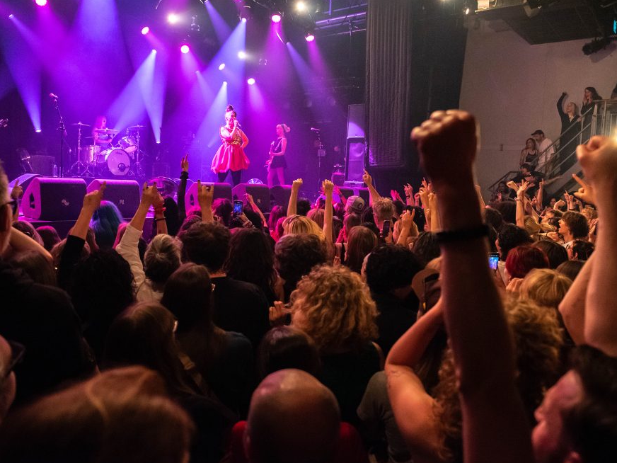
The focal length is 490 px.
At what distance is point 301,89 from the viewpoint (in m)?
14.7

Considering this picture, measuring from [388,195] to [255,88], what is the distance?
19.5 ft

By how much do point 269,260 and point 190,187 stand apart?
6129 millimetres

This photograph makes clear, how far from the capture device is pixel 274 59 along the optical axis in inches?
560

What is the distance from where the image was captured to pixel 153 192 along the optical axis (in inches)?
112

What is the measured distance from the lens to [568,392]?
2.47 ft

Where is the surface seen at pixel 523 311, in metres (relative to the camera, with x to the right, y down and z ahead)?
(0.49, 0.18, 1.13)

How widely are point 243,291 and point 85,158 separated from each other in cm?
1011

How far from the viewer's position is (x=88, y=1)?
10937mm

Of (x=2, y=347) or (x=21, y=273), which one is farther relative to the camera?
(x=21, y=273)

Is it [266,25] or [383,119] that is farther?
[266,25]

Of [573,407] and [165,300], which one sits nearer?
[573,407]

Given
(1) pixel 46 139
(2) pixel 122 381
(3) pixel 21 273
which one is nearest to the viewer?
(2) pixel 122 381

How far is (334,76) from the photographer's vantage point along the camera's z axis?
13.8m

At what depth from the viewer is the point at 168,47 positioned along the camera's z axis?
12880 mm

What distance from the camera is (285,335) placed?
1590 mm

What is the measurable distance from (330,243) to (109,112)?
33.9 feet

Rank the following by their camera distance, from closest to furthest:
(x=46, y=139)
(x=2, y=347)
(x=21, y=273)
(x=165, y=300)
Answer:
1. (x=2, y=347)
2. (x=21, y=273)
3. (x=165, y=300)
4. (x=46, y=139)

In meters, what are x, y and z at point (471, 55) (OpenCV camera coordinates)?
(4.43, -4.78, 13.32)

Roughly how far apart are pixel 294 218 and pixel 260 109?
12.1 metres

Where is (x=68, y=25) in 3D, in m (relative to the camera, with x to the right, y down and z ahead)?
(-5.37, -4.62, 10.68)

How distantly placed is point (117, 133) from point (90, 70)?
65.8 inches

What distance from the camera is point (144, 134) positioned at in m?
13.0
